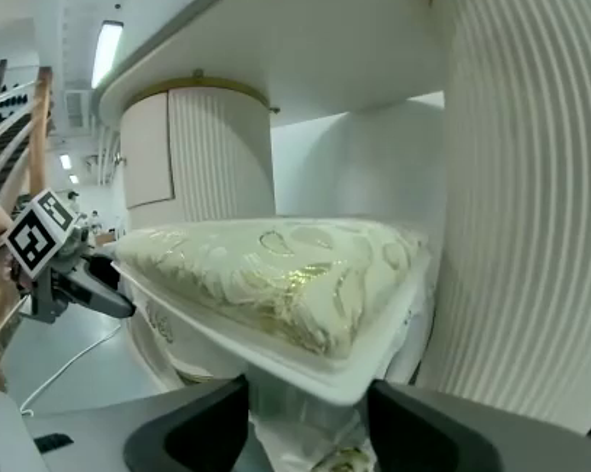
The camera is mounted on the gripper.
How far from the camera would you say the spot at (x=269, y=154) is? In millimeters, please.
about 573 millimeters
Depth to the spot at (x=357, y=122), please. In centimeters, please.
about 64.7 centimeters
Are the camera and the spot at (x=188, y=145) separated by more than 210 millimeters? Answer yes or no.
yes
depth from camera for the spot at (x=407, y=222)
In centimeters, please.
about 57.8 centimeters
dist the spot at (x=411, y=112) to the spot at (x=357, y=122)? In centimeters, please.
about 16.5 centimeters
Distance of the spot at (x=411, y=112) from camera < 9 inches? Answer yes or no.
no
